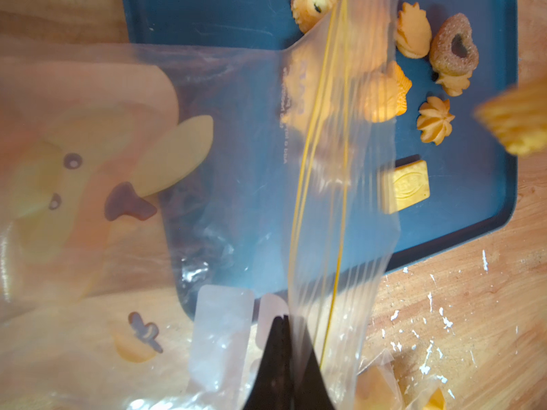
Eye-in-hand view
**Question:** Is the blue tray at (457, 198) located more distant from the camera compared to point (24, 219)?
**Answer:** yes

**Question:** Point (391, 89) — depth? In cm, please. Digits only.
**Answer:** 18.0

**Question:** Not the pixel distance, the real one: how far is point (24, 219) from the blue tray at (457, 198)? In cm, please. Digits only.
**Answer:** 34.7

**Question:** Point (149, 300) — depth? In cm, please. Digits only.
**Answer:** 15.4

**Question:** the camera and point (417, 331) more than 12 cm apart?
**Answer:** yes

